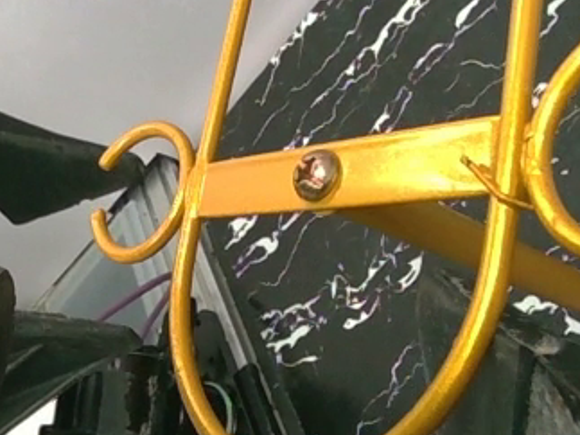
Operator: How much more distant than the surface at (343, 178) is the surface at (464, 112) in inches? Digits only.
Robot: 16.1
Operator: What is the true 3D distance from the surface at (101, 22) to the surface at (343, 178) in inches? Digits only.
Robot: 23.0
Operator: Give me the range from the camera to the surface at (8, 88). (Unit: inches) Digits only.
Robot: 26.9
Operator: What's the depth of the surface at (101, 22) in this frame in inches? Digits only.
Robot: 26.4
Operator: distance from camera to the surface at (24, 29) in inches? Digits only.
Robot: 25.6
Operator: In this picture, how far from the camera is the surface at (304, 69) in inches? Digits only.
Robot: 26.9
Operator: From this vantage point, how far off is the surface at (126, 31) in inches? Digits only.
Robot: 27.0
Operator: What's the as-the-crow-flies distance from the surface at (126, 31) to the surface at (24, 29) in inches? Digits only.
Robot: 3.5
